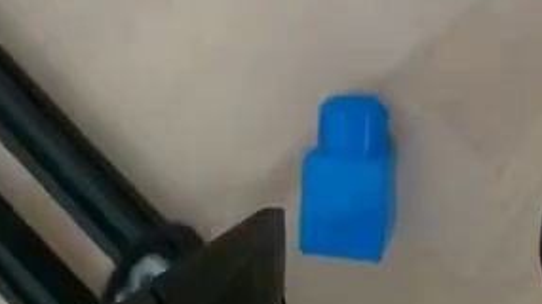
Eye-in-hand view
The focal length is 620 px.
Find the distance between the blue brick located at (x=348, y=181) and the camera.
A) 0.12 meters B) 0.23 meters C) 0.07 meters

B) 0.23 meters

What is the direct line distance between pixel (x=539, y=105) and pixel (x=113, y=18)?
A) 0.31 meters B) 0.11 meters C) 0.18 meters

C) 0.18 meters

Depth check: which is nearer the camera, pixel (x=130, y=196) or pixel (x=539, y=105)?
A) pixel (x=130, y=196) B) pixel (x=539, y=105)

B) pixel (x=539, y=105)

